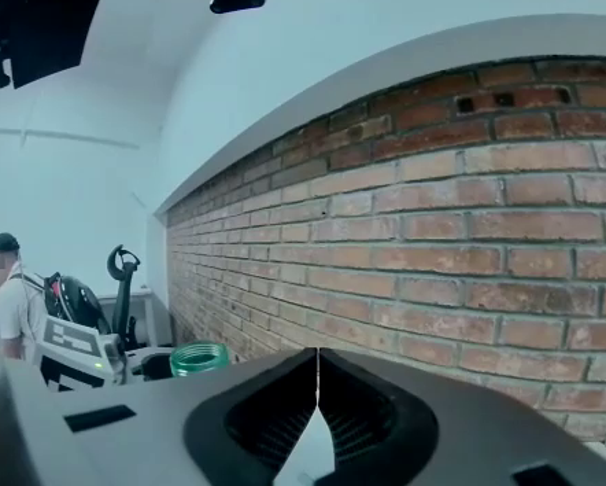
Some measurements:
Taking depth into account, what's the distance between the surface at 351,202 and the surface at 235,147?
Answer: It's about 44.2 cm.
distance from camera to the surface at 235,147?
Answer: 63.9 cm, roughly.
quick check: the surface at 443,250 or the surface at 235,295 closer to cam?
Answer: That would be the surface at 443,250.
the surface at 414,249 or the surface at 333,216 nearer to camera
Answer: I'd say the surface at 414,249.
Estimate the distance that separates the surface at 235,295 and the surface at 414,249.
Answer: It's about 71.1 cm.
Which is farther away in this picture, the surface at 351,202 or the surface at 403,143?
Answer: I'd go with the surface at 351,202.
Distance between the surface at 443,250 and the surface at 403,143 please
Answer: That's roughly 22.8 cm.
